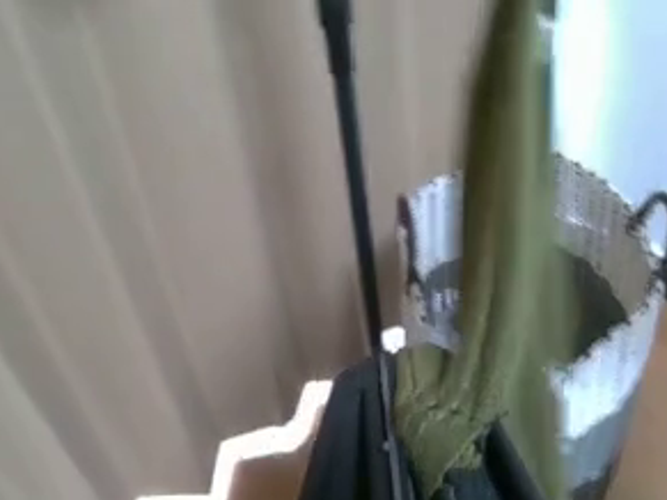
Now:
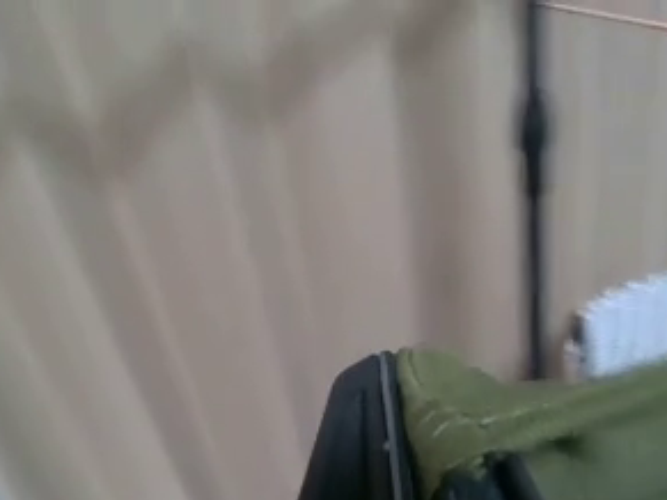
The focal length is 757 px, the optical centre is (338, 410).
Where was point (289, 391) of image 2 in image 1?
[134, 296]
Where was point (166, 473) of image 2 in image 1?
[13, 388]
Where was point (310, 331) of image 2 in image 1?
[149, 234]
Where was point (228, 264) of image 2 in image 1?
[50, 165]
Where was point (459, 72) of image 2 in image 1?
out of view
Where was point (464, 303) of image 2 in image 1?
[302, 200]
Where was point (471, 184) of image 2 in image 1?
[296, 76]
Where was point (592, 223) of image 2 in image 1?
[422, 116]
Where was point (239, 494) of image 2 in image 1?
[96, 406]
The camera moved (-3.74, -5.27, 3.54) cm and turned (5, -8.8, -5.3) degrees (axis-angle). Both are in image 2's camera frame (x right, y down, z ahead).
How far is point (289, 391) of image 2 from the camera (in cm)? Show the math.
Match in image 1: (134, 296)
Lens distortion: small
With the camera's turn undone = (134, 296) rotated by (-5, 8.8, 5.3) degrees = (264, 353)
Shift in y = 353 - 391 = -38 px
Pixels from centre = 353 - 410 = -57 px
Depth = (focal length * move down - pixels from centre * move ahead) / shift = (757 * (-5.27) - (-57) * 3.54) / (-38) = (-3989.39 - (-201.78)) / (-38) = -3787.61 / (-38) = 99.7 cm
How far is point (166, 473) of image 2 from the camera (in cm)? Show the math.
Match in image 1: (13, 388)
Lens distortion: small
With the camera's turn undone = (13, 388) rotated by (-5, 8.8, 5.3) degrees = (143, 430)
Shift in y = 430 - 473 = -43 px
Pixels from centre = 430 - 410 = 20 px
Depth = (focal length * move down - pixels from centre * move ahead) / shift = (757 * (-5.27) - 20 * 3.54) / (-43) = (-3989.39 - 70.8) / (-43) = -4060.19 / (-43) = 94.4 cm
